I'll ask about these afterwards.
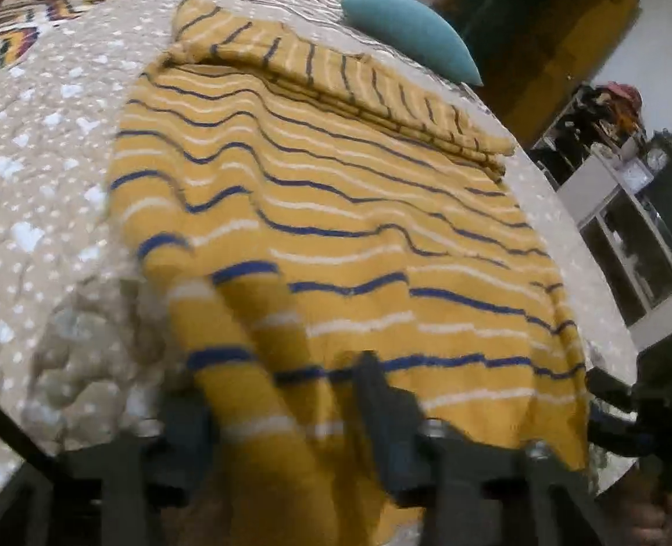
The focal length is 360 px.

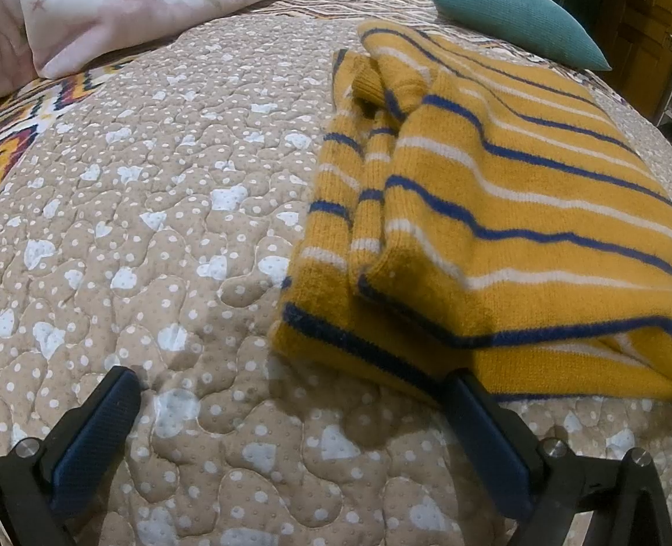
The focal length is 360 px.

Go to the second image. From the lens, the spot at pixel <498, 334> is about 3.9 inches away.
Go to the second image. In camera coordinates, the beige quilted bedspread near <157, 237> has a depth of 5.1 inches.
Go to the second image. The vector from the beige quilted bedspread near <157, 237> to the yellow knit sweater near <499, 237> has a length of 5.1 inches.
